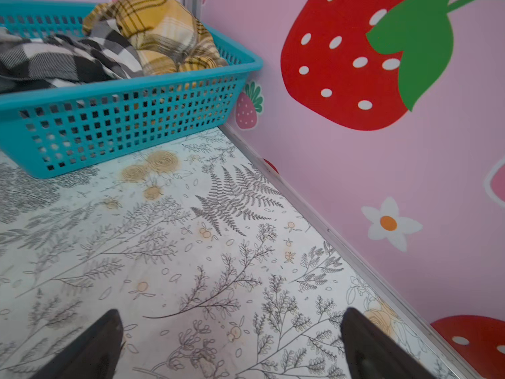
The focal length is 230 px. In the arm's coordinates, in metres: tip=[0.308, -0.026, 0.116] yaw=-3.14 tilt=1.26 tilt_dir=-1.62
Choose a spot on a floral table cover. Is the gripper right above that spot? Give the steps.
Floral table cover: at (165, 234)
Going straight down, the gripper lands at: (206, 373)
Offset right in the image ≈ -0.053 m
Offset up in the image ≈ 0.110 m
Image right, in the arm's axes = (cos(yaw), sin(yaw)) = (cos(-3.14), sin(-3.14)) = (-1.000, -0.002)
Image up, in the arm's axes = (-sin(yaw), cos(yaw)) = (0.002, -1.000)
Move = offset right × image right + offset up × image up = -0.053 × (-1.000, -0.002) + 0.110 × (0.002, -1.000) = (0.053, -0.110) m
Goal = tip + move = (0.308, -0.026) + (0.053, -0.110) = (0.361, -0.136) m
Distance to move = √(0.053² + (-0.110)²) = 0.122 m
Lined up (within 0.02 m)? 0.122 ≥ 0.02, so no
